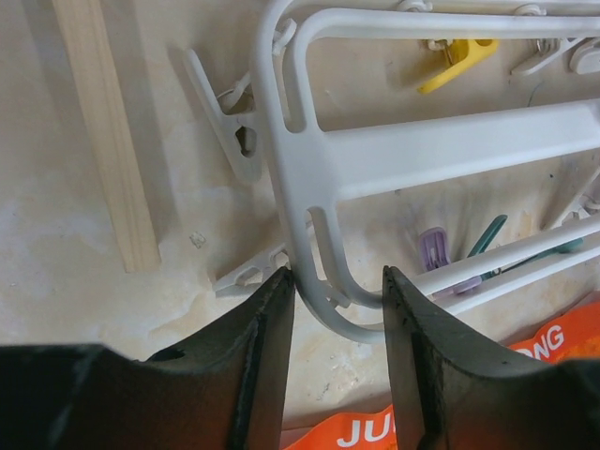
From the viewpoint of this photo, the point at column 585, row 251 is 0.190 m away.
From the point at column 454, row 192 to the point at column 432, row 370 it is 0.178 m.
From the lens, the point at column 172, row 53 is about 0.157 m away.
In this photo, of the point at column 201, row 78 and the point at column 583, row 112, the one closer to the camera is the point at column 201, row 78.
The point at column 454, row 192 sits 0.225 m from the camera.
Measured from the camera, the point at column 432, row 370 is 0.066 m away.
From the lens, the point at column 29, row 34 is about 0.141 m away.
